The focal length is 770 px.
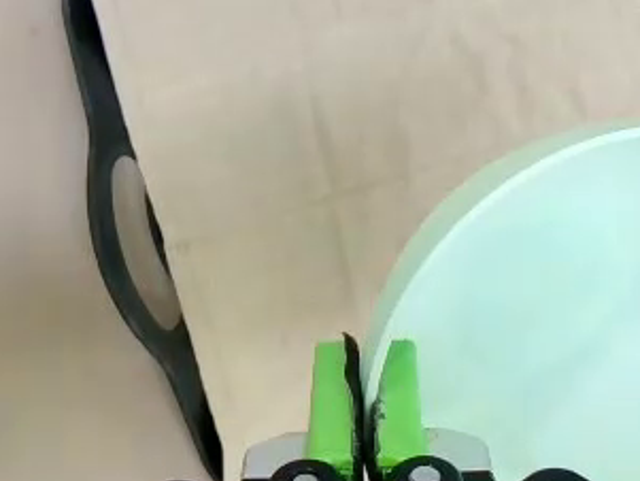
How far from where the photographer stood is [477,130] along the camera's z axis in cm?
39.1

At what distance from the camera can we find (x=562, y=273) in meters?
0.174

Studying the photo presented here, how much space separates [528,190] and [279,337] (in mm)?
248

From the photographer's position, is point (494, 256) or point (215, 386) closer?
point (494, 256)

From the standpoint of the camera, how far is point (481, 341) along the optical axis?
6.99 inches

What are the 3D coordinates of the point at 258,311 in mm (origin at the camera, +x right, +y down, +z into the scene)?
(-31, 36, 387)

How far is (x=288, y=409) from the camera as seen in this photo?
398mm

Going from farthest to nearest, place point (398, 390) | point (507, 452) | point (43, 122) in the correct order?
point (43, 122) → point (507, 452) → point (398, 390)

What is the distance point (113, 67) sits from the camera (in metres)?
0.349

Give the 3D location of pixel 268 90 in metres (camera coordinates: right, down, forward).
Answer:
(-0.026, -0.072, 0.370)

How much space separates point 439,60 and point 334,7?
2.37 inches

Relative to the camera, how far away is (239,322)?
1.264 feet

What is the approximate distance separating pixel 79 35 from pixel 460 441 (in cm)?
27.7

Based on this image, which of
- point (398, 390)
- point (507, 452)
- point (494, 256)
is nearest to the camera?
point (398, 390)

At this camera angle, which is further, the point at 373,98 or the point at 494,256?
the point at 373,98

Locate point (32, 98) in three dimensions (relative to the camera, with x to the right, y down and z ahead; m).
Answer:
(-0.142, -0.066, 0.357)

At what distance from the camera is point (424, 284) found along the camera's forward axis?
0.163 metres

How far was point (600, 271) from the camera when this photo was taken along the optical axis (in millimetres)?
175

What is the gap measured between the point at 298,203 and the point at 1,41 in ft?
0.555

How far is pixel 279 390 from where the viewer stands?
396mm

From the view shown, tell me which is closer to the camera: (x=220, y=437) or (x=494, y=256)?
(x=494, y=256)

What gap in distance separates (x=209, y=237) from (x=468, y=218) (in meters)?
0.245

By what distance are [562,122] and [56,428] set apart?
31.6 centimetres
